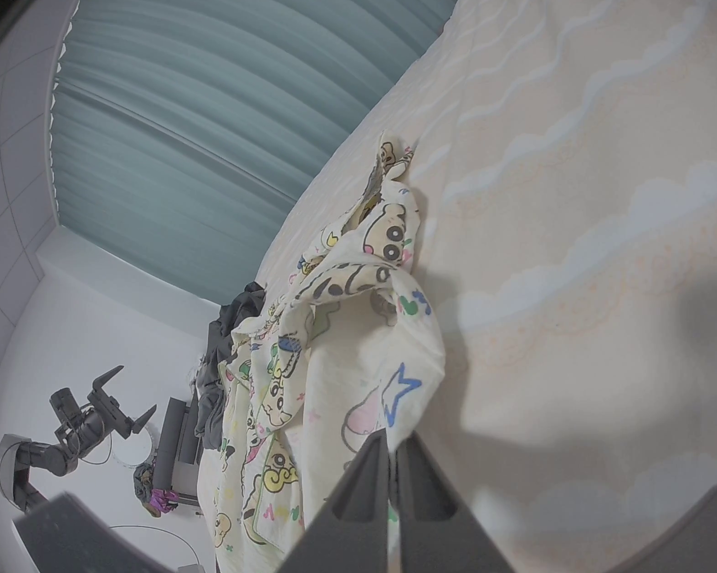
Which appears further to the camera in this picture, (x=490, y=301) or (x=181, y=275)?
(x=181, y=275)

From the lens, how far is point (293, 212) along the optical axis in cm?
116.9

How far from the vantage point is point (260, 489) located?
0.131 m

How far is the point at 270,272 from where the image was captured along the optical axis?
812 mm

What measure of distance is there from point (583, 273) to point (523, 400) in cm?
4.4

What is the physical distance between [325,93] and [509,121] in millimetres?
1406

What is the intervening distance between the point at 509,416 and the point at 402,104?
20.50 inches

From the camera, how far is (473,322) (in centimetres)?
8.3

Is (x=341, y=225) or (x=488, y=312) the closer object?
(x=488, y=312)

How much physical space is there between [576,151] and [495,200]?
45 mm

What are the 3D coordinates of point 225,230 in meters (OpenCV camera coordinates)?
(-1.115, -0.477, 1.852)

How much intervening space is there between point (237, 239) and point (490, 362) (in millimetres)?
2194

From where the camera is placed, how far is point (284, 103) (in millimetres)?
1143

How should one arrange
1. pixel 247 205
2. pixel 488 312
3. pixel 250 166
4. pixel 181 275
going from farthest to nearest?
pixel 181 275, pixel 247 205, pixel 250 166, pixel 488 312

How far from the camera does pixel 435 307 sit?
0.101m

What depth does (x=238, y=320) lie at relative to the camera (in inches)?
23.57

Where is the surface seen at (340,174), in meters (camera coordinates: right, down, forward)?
(-0.046, -0.262, 0.533)

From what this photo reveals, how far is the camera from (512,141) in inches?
4.12

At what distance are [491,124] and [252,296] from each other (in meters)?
0.655

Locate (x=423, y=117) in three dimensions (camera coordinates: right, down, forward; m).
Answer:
(0.074, -0.207, 0.248)

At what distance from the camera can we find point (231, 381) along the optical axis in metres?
0.390

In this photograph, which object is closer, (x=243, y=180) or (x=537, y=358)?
(x=537, y=358)

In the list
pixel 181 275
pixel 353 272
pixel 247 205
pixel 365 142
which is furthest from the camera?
pixel 181 275
